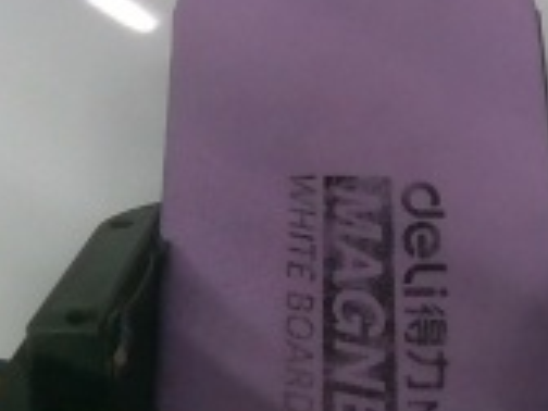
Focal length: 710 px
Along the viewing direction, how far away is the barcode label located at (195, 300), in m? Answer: Not visible.
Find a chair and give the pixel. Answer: No chair in view.
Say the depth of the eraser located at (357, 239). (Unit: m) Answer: 0.081
